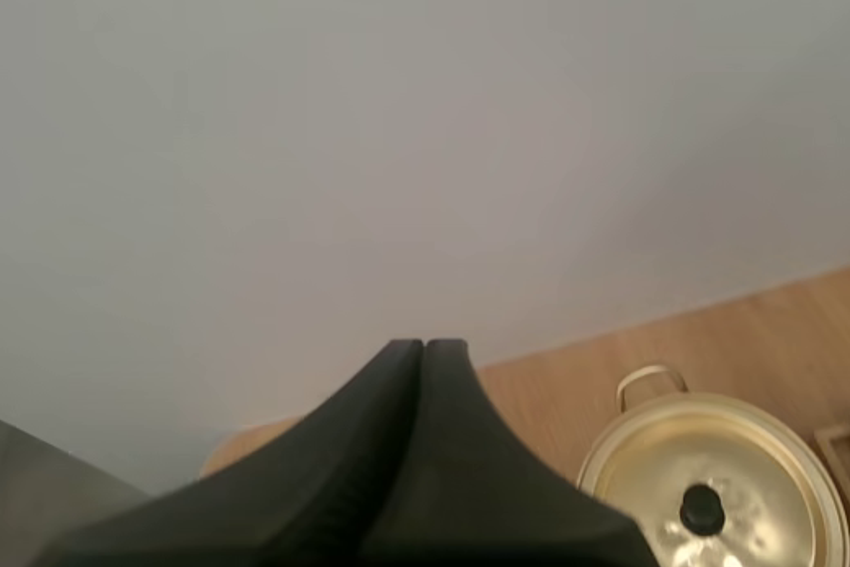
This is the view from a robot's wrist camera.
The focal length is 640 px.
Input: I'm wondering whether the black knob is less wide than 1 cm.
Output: No.
